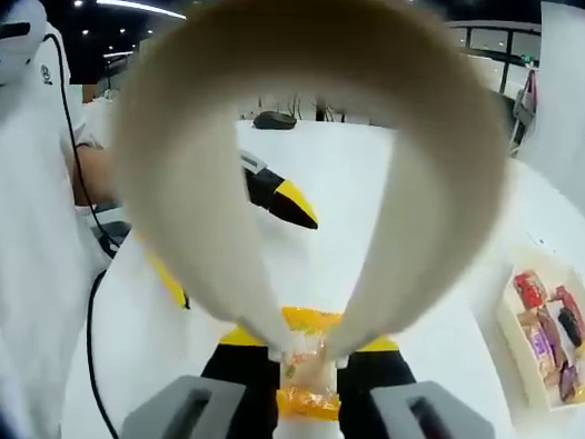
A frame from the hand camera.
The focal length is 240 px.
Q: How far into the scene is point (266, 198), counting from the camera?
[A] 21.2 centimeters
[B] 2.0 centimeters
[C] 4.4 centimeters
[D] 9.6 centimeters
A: A
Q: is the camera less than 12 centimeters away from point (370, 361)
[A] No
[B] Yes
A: B
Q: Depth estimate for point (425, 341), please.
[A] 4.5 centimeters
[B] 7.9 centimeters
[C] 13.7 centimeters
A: C
